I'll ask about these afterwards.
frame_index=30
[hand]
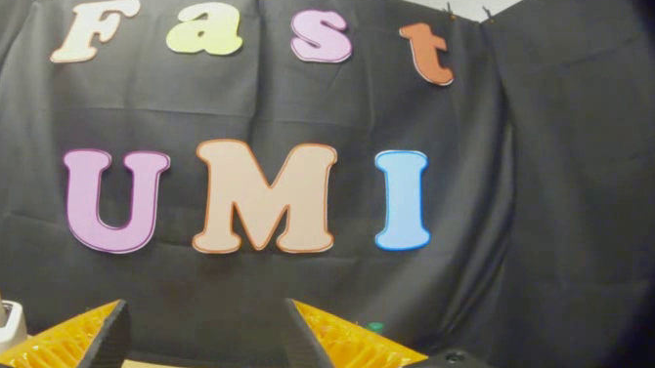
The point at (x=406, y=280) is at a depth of 797 mm.
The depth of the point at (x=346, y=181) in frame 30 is 806 mm.
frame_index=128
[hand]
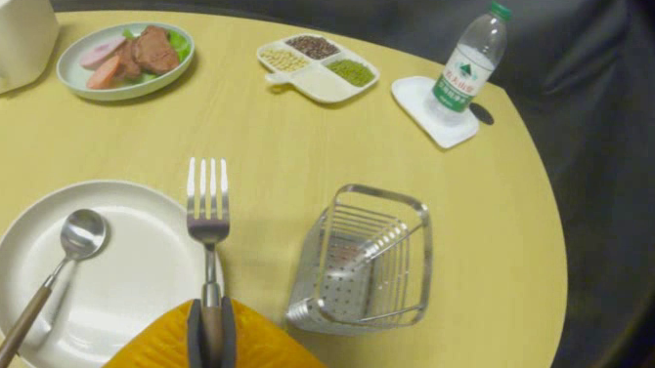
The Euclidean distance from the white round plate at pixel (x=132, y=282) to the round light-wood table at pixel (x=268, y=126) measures 248 mm.
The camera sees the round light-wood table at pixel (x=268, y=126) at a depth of 370 mm.
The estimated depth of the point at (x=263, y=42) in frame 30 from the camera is 819 mm.
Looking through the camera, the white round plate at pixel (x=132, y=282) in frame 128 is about 221 mm away.
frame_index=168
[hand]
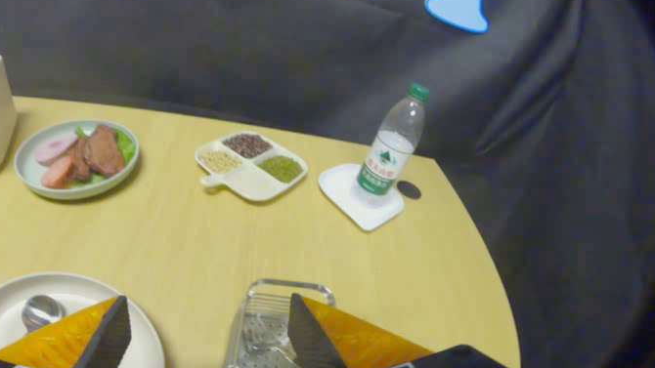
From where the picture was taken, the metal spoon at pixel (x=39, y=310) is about 196 mm away.
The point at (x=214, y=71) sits 601 mm from the camera.
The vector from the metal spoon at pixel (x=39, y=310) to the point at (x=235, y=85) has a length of 592 mm.
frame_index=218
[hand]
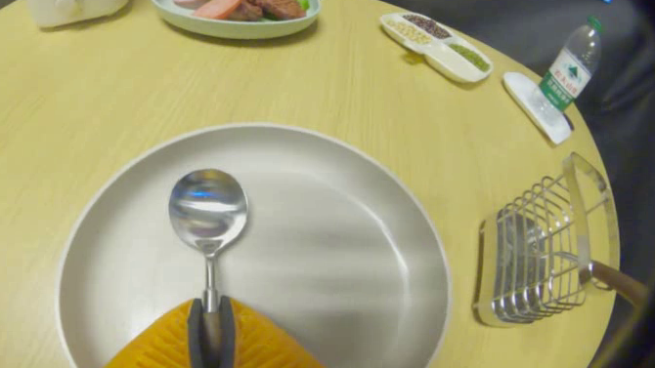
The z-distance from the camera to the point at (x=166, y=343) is 91 mm.
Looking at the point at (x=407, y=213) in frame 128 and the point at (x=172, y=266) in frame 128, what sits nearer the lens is the point at (x=172, y=266) in frame 128.
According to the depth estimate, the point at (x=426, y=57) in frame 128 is 630 mm from the camera.
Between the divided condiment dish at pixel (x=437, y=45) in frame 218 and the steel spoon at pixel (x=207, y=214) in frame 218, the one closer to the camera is the steel spoon.
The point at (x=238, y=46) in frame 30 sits 796 mm from the camera.
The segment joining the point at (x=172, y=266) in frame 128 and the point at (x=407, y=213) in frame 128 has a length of 242 mm.
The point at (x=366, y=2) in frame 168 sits 534 mm from the camera.
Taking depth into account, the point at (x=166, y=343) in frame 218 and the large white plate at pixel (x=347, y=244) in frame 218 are 128 mm apart.
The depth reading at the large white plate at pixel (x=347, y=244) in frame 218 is 198 mm.
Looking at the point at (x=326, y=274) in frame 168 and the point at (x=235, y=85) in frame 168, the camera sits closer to the point at (x=326, y=274) in frame 168.
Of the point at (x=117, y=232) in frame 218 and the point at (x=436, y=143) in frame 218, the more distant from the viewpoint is the point at (x=436, y=143) in frame 218.
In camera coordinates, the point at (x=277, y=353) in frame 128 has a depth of 96 mm.
